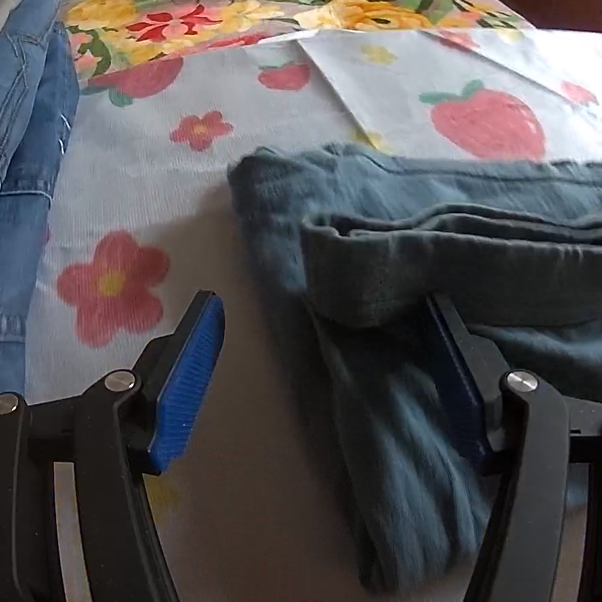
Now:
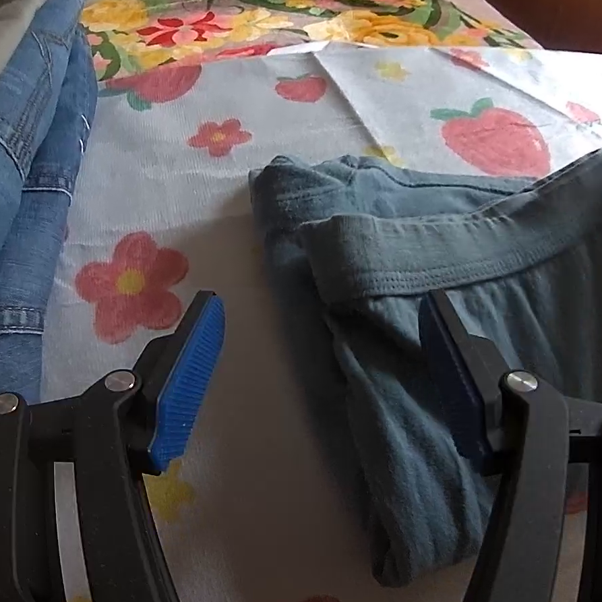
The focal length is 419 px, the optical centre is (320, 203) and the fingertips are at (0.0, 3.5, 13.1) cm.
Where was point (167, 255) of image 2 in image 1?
[148, 253]
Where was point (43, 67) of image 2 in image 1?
[17, 68]
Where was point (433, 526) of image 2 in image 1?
[423, 536]
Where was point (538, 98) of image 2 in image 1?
[532, 78]
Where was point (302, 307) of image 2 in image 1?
[286, 304]
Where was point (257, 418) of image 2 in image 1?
[241, 422]
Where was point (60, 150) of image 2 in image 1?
[38, 151]
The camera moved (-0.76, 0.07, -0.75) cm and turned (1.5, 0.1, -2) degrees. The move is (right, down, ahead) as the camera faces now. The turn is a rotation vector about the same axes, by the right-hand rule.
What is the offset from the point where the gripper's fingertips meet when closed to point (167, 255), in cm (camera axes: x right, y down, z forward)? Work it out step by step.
In image 1: (148, 253)
Lens distortion: too large to triangulate
Depth by eye ≈ 17.4 cm
Right of the camera ≈ -6.7 cm
Down from the camera ≈ 2.3 cm
From the fingertips = (right, down, depth) - fingertips = (-6.7, 2.3, 17.4) - (0.0, 3.5, 13.1) = (-6.7, -1.2, 4.3) cm
If I closed now, would that point be between the fingertips? no
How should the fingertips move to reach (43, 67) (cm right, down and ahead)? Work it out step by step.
In image 1: (17, 68)
Lens distortion: too large to triangulate
Depth by eye ≈ 15.8 cm
Right of the camera ≈ -13.1 cm
Down from the camera ≈ -6.5 cm
From the fingertips = (right, down, depth) - fingertips = (-13.1, -6.5, 15.8) - (0.0, 3.5, 13.1) = (-13.1, -10.0, 2.7) cm
If I closed now, would that point be between the fingertips? no
